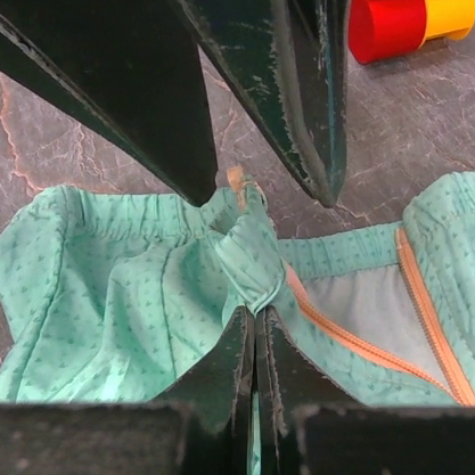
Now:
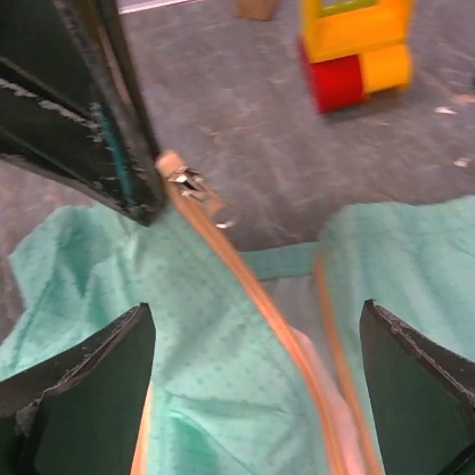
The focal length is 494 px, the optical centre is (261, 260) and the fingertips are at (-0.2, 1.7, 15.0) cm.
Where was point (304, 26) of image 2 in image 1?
out of view
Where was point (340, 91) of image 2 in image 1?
[398, 35]
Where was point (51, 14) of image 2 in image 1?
out of view
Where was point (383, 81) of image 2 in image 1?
[446, 24]
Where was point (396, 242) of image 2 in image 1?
out of view
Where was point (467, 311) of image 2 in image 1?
out of view
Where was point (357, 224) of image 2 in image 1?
[457, 197]
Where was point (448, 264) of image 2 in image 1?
out of view
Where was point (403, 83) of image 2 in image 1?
[466, 28]
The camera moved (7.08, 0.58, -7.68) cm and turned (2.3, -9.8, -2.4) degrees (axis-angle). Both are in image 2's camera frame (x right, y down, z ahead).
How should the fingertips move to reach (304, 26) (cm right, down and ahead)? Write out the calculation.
In image 1: out of view, so can't triangulate
Estimated depth ~ 32.9 cm
Right of the camera = (x - centre x) * depth / focal length = (304 - 261) * 32.9 / 494 = 2.9 cm
Down from the camera = (y - centre y) * depth / focal length = (26 - 260) * 32.9 / 494 = -15.6 cm
From the fingertips = (right, down, depth) - fingertips = (2.9, -15.6, 32.9) - (-0.2, 1.7, 15.0) = (3.1, -17.3, 17.9) cm
Between the fingers? no
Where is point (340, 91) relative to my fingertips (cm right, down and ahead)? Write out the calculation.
In image 1: (398, 35)
Lens distortion: small
Corrected for the turn = (398, 35) rotated by (-2.3, 9.8, 2.4) degrees = (501, 53)
Disparity in x = 501 - 340 = 161 px
Pixels from centre = 501 - 261 = 240 px
Depth = (focal length * move right - pixels from centre * move ahead) / disparity = (494 * 7.08 - 240 * (-7.68)) / 161 = (3497.52 - (-1843.2)) / 161 = 5340.72 / 161 = 33.2 cm
Right of the camera = (x - centre x) * depth / focal length = (340 - 261) * 33.2 / 494 = 5.3 cm
Down from the camera = (y - centre y) * depth / focal length = (91 - 260) * 33.2 / 494 = -11.4 cm
From the fingertips = (right, down, depth) - fingertips = (5.3, -11.4, 33.2) - (-0.2, 1.7, 15.0) = (5.5, -13.1, 18.2) cm
Between the fingers? no
